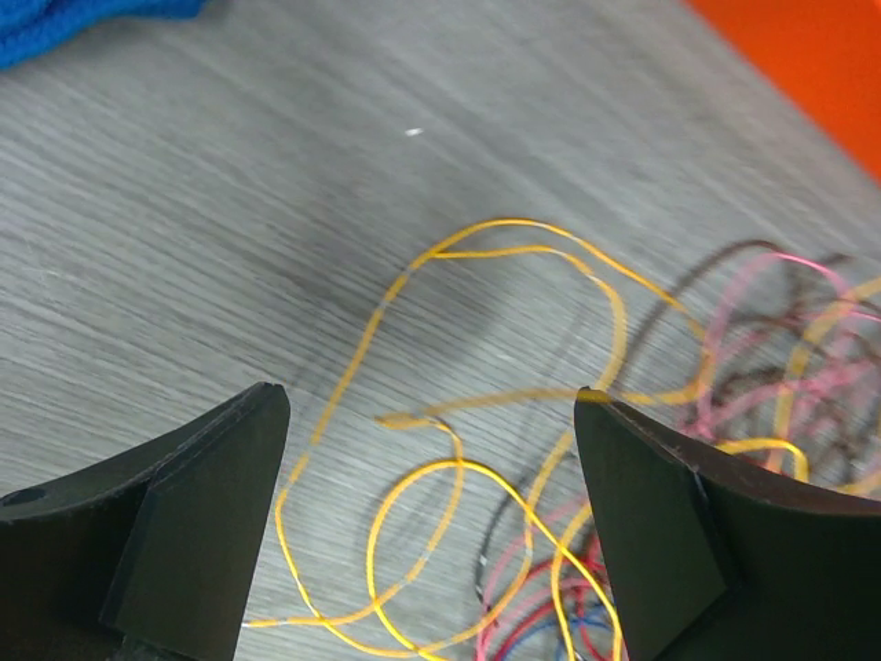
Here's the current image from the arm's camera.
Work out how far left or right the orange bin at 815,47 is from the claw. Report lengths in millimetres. 110 millimetres to the right to line up with the orange bin at 815,47.
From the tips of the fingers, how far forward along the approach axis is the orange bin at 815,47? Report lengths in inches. 3.0 inches ahead.
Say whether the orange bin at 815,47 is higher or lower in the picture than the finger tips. In the picture, the orange bin at 815,47 appears higher than the finger tips.
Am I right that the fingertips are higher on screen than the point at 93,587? Yes.
